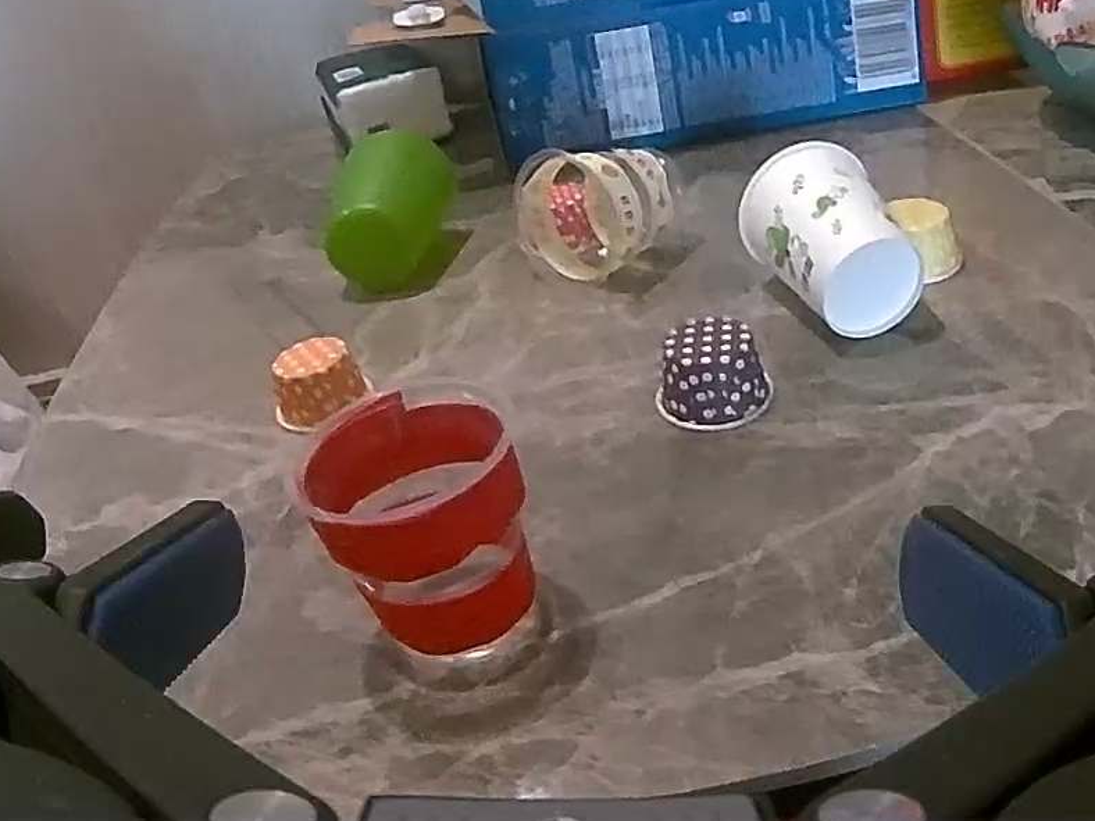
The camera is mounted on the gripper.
Does nudging the white paper cup at pixel (813, 221) on its left side, as the camera sees it, move it farther or closer, relative to the green plastic cup at pixel (396, 184)?
(A) closer (B) farther
B
To guide a person at the camera from the orange dotted cup at pixel (311, 378) to the white paper cup at pixel (813, 221), do I say go right or left?
(A) right (B) left
A
If a level laser beam moves upward across the image from its bottom, which of the orange dotted cup at pixel (311, 378) or the white paper cup at pixel (813, 221) does it cross first?
(A) the orange dotted cup (B) the white paper cup
A
